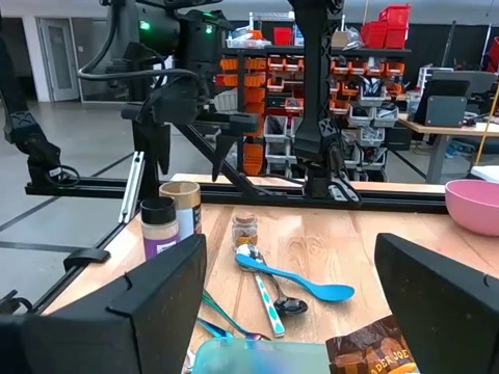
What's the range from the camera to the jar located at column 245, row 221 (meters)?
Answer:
Estimated at 0.524 m.
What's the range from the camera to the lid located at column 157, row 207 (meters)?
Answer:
Estimated at 0.425 m.
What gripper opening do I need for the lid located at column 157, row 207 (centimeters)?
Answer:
I'd estimate 4.2 cm.
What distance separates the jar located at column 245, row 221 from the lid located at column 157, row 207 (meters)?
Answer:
Roughly 0.149 m in a straight line.
